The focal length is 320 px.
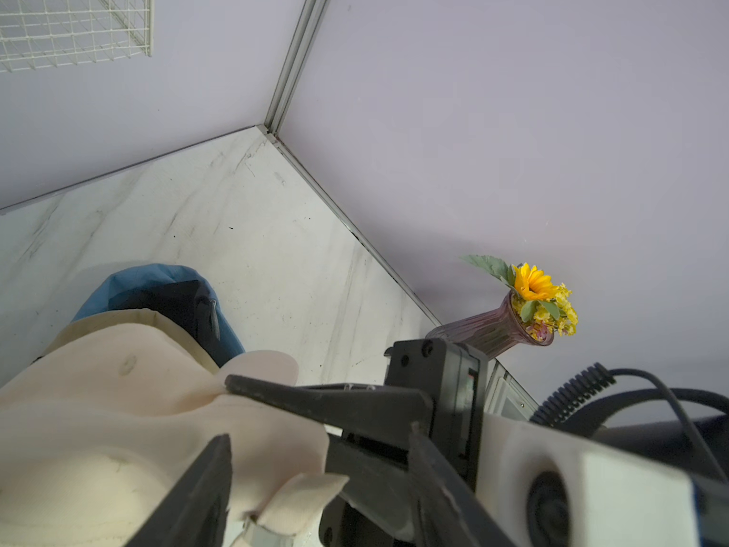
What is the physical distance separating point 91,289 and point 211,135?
1.288 feet

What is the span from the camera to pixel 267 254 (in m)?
0.59

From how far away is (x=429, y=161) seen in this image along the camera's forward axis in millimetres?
655

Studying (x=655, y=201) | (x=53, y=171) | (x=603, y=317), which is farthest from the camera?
(x=603, y=317)

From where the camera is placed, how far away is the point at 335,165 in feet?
2.52

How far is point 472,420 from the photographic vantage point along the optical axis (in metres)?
0.15

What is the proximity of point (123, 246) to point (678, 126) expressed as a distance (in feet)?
2.61

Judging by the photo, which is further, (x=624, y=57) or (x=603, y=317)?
(x=603, y=317)

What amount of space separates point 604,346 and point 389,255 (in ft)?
1.47

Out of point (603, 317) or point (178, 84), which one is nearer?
point (178, 84)

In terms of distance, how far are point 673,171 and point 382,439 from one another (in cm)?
59.7

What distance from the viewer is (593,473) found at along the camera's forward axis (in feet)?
0.23

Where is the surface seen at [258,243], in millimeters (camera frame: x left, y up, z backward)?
(204, 53, -592)

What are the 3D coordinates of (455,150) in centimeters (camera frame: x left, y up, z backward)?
(-16.4, 21.3, -62.1)

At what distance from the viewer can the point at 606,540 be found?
6.7cm

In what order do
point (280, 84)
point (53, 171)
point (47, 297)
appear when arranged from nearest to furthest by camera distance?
1. point (47, 297)
2. point (53, 171)
3. point (280, 84)

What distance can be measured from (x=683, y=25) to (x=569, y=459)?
0.58 metres

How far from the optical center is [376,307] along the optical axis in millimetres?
685

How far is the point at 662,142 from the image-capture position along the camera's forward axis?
49.5 cm

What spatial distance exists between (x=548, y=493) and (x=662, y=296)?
66.2 cm

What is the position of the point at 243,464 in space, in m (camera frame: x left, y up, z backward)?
(0.042, -0.062, -0.106)

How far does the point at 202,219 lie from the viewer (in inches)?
21.54
